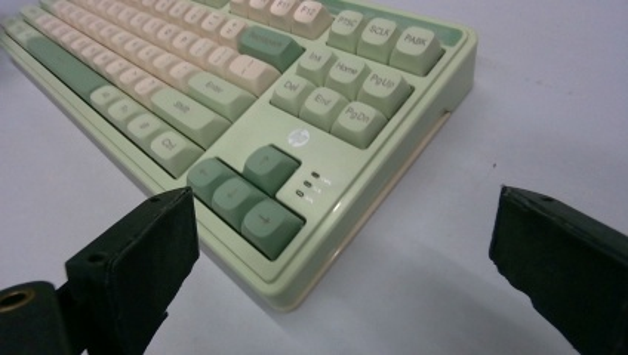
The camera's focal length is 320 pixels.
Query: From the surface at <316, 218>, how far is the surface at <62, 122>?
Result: 22 cm
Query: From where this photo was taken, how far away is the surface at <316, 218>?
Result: 12 cm
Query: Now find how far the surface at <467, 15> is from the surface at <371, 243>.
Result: 17 cm
